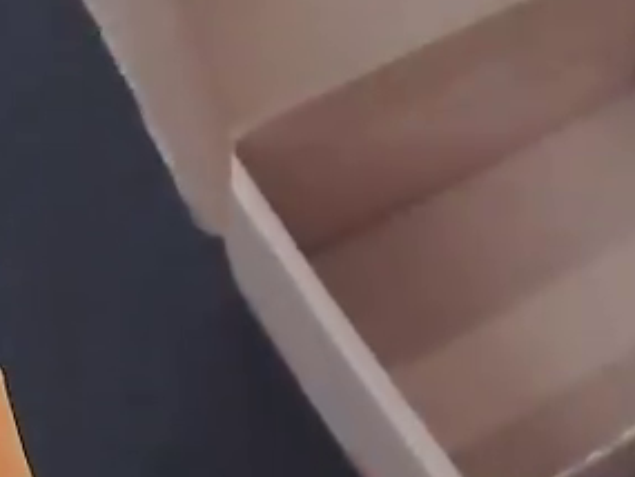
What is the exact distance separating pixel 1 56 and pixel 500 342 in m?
0.221

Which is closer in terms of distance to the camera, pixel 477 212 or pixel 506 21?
pixel 506 21

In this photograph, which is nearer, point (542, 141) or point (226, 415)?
point (226, 415)

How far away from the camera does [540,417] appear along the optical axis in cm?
38.3

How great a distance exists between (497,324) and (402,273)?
3.6cm

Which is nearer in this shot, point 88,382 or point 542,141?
point 88,382

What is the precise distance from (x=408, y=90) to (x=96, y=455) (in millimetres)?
151

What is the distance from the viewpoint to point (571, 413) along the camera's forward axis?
1.257 feet

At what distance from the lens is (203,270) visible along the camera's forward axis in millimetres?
411

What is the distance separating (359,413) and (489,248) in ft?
0.349

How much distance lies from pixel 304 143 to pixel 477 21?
0.062 meters

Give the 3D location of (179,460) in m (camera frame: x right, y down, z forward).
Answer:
(-0.045, 0.070, 0.380)

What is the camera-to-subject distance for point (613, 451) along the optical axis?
293 mm

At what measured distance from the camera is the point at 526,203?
1.378 ft

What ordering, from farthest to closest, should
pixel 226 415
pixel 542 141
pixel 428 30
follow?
pixel 542 141 → pixel 226 415 → pixel 428 30

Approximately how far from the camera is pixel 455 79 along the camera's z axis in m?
0.372

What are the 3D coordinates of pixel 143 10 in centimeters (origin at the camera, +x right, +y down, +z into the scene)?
(-4.0, -5.1, 27.0)

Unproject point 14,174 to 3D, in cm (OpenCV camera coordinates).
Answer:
(-11.2, -2.2, 43.2)

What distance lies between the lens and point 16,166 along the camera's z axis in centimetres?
43.3

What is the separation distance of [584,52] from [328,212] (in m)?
0.100

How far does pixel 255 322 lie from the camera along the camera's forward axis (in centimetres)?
40.3

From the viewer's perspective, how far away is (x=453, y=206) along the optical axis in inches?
16.56

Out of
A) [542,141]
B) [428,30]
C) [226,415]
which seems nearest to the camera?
[428,30]
